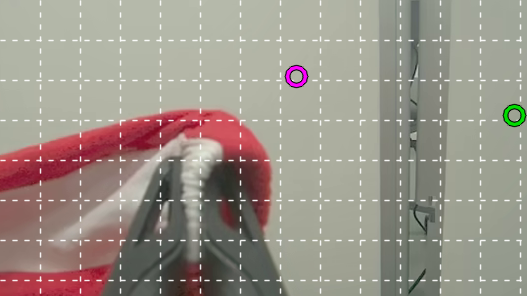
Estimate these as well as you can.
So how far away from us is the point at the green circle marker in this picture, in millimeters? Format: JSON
{"result_mm": 570}
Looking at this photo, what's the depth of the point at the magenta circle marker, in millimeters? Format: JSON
{"result_mm": 620}
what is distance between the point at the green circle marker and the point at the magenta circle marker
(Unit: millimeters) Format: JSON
{"result_mm": 242}
